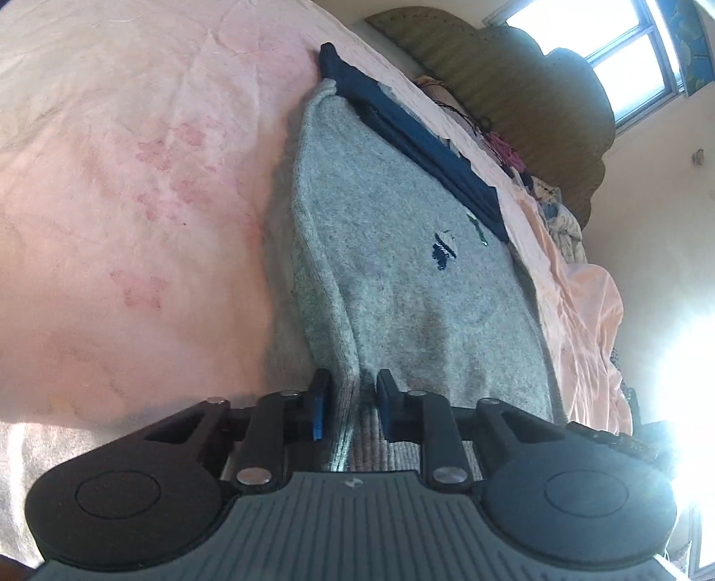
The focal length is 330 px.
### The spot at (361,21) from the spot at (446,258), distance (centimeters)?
141.5 centimeters

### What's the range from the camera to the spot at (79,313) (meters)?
0.088 meters

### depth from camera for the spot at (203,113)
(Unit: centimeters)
17.2 centimeters

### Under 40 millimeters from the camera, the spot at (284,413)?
no

